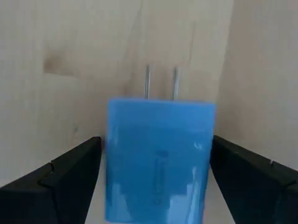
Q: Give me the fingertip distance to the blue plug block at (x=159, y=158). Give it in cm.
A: Around 2 centimeters
